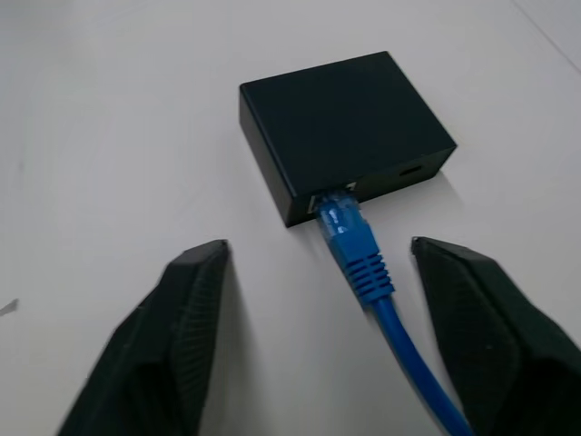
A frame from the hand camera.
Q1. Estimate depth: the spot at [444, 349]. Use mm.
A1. 83

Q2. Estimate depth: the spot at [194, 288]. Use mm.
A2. 71

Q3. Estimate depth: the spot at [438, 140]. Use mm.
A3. 108

